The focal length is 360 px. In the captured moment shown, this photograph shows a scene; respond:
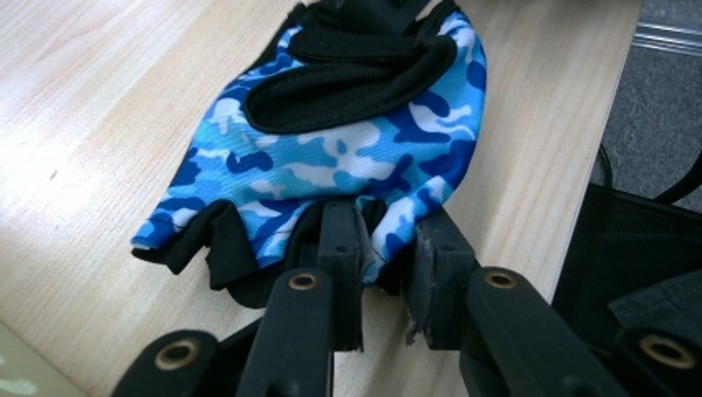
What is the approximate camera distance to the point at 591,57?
0.448 ft

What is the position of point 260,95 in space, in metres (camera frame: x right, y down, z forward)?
(-0.023, -0.027, 0.093)

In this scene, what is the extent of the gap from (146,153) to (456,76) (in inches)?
4.98

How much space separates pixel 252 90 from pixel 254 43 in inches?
3.54

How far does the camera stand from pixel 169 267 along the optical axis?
3.59 inches

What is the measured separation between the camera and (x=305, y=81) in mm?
91

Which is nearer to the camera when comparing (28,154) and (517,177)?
(517,177)

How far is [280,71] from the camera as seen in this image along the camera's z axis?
0.10 meters

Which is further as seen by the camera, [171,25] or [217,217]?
[171,25]

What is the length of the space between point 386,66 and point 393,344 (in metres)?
0.08

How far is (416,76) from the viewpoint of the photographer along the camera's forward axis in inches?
3.41

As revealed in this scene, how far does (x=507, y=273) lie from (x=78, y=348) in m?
0.13

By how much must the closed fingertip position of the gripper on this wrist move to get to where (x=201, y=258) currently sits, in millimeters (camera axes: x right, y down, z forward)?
(-61, 13, 10)

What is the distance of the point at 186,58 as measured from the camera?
17.2 cm

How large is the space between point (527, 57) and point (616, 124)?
826 millimetres

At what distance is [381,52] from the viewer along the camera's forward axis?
0.300ft

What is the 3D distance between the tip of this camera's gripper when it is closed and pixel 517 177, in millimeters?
49

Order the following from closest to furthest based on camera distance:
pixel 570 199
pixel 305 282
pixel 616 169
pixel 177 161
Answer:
pixel 305 282
pixel 570 199
pixel 177 161
pixel 616 169

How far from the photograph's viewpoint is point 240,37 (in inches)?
6.80

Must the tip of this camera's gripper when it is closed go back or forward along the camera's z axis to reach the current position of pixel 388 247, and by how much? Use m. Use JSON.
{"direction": "back", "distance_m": 0.027}

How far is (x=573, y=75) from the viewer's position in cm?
13.4

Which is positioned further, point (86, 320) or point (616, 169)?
point (616, 169)

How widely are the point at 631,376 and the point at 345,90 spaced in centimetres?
7.9

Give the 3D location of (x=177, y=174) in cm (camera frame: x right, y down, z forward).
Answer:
(-4.7, -0.7, 9.7)

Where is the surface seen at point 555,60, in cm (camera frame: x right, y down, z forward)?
(7.9, -5.4, 13.8)

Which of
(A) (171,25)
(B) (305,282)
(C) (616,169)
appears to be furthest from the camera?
(C) (616,169)

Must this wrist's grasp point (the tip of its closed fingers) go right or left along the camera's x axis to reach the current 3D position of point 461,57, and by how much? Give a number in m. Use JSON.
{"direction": "right", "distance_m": 0.018}
